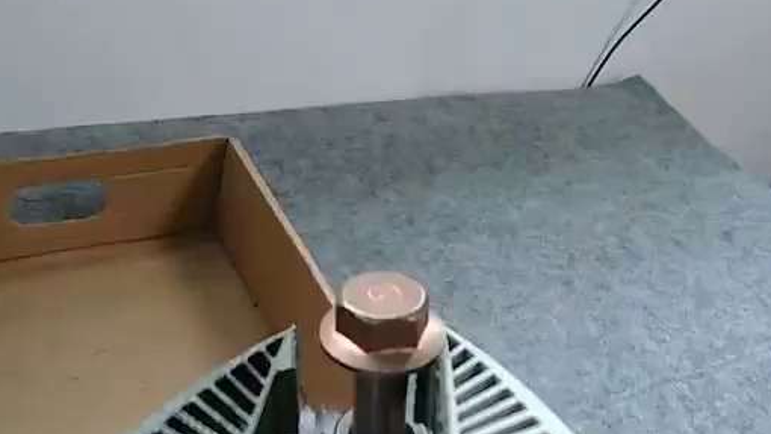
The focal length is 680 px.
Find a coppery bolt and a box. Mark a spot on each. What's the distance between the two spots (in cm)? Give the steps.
Coppery bolt: at (381, 310), depth: about 10.7 cm
Box: at (11, 344), depth: about 32.2 cm
Offset in the image plane: about 16.2 cm
Depth offset = 32.2 - 10.7 = 21.5 cm
Total distance = sqrt(offset in the image plane^2 + depth offset^2) = sqrt(16.2^2 + 21.5^2) = 26.9 cm
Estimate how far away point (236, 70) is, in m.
0.49
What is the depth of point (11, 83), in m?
0.43
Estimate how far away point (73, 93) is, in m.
0.45
